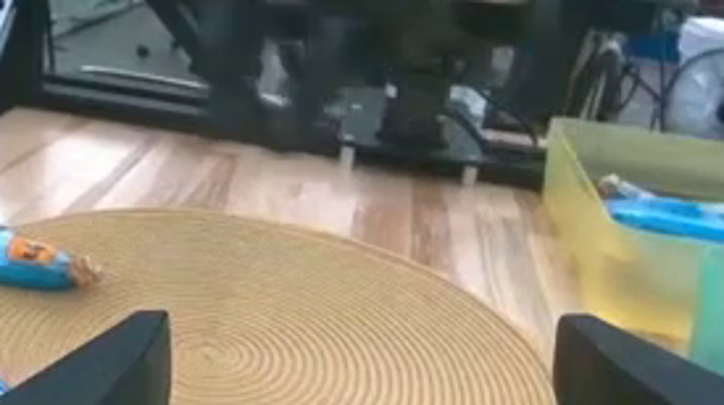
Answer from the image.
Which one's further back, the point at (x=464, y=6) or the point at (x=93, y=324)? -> point at (x=93, y=324)
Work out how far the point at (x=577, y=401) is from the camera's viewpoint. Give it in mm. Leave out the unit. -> 103
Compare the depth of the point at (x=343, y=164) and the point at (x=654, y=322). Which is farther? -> point at (x=343, y=164)
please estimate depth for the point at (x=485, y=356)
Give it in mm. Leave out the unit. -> 482
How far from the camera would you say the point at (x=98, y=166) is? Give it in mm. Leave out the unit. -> 655
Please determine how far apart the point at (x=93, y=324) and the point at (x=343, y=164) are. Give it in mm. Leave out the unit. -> 348
